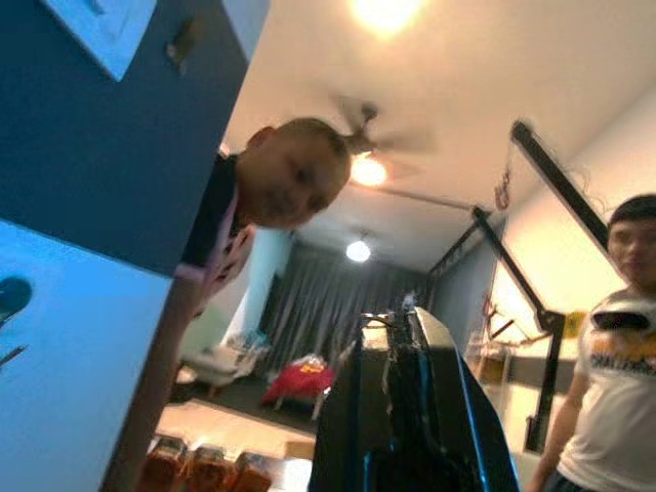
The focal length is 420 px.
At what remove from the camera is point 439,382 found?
0.08 metres

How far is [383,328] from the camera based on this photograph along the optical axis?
8.9cm

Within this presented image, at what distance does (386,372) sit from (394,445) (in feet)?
0.05

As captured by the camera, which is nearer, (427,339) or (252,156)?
(427,339)

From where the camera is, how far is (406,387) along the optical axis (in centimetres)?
7.7

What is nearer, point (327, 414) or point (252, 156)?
point (327, 414)

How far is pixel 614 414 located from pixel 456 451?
3.927 ft

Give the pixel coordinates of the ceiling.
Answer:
[492, 92]

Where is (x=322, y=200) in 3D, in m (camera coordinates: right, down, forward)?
(-0.016, -0.076, 0.687)

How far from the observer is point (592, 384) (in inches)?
42.64

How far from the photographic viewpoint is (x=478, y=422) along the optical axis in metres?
0.07

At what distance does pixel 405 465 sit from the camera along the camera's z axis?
0.219 ft

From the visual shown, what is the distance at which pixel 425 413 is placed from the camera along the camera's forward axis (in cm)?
7.2

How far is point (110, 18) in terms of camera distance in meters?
0.27

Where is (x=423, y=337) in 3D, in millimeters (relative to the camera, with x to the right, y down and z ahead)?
(18, 18, 84)

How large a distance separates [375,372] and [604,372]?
4.015 ft
